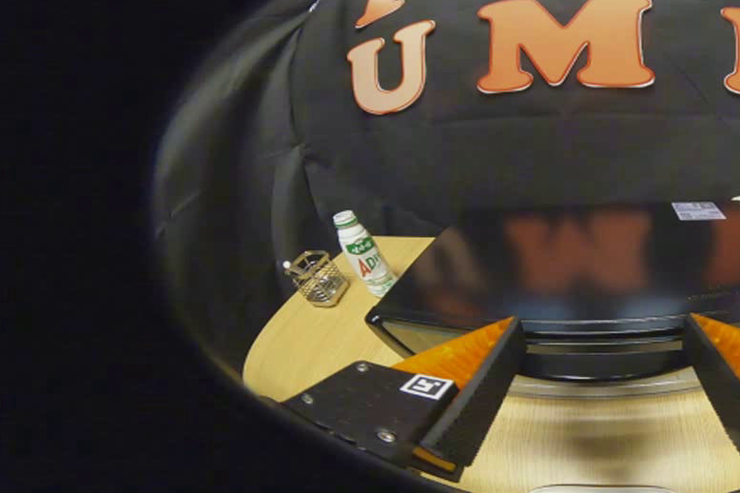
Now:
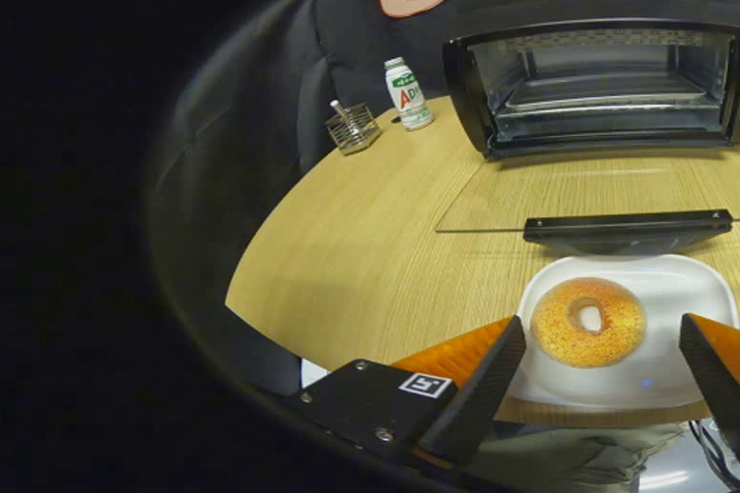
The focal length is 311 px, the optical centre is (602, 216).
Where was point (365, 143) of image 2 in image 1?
[333, 299]
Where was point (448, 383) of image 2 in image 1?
on the gripper
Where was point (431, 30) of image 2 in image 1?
[406, 140]
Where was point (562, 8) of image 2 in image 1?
[548, 133]
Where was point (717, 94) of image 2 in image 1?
hidden
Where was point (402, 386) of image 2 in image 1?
on the gripper
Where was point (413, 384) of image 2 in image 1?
on the gripper
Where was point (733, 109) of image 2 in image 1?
out of view
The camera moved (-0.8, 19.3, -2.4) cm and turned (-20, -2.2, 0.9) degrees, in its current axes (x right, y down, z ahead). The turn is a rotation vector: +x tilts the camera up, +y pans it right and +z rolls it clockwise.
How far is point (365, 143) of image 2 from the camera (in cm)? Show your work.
Same point in image 1: (333, 299)
Lens distortion: too large to triangulate
Estimated depth ≈ 45.1 cm
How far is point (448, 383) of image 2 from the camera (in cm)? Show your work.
Same point in image 1: it moves with the camera, so can't triangulate
Estimated depth ≈ 7.5 cm
